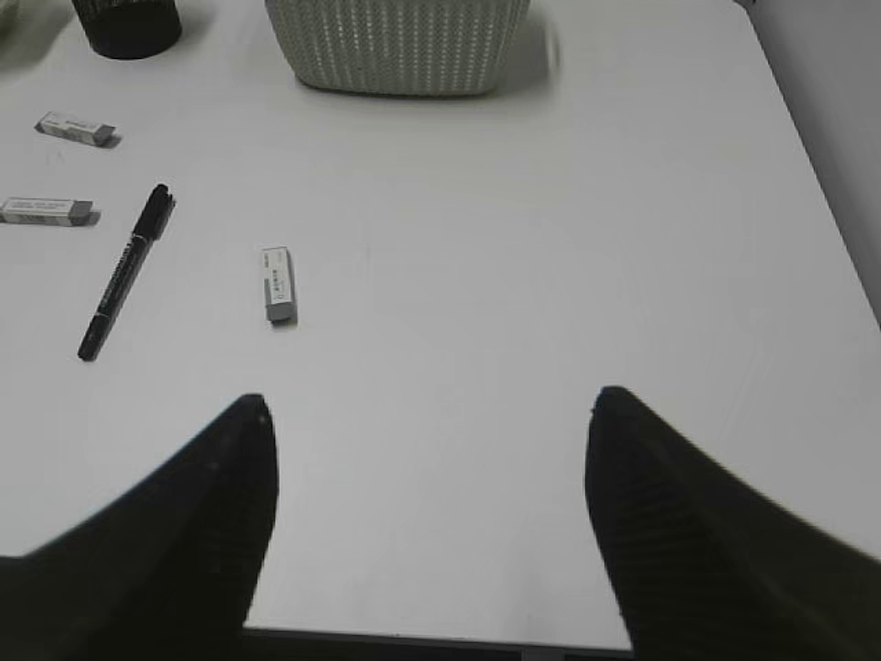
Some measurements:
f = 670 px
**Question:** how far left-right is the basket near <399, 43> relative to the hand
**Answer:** left: 18 mm

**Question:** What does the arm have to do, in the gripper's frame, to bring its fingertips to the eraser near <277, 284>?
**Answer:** left: 92 mm, down: 85 mm and forward: 283 mm

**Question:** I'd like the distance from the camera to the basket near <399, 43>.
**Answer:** about 495 mm

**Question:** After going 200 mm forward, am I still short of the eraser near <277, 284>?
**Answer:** yes

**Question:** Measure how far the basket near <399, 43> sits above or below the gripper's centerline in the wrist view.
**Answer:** up: 42 mm

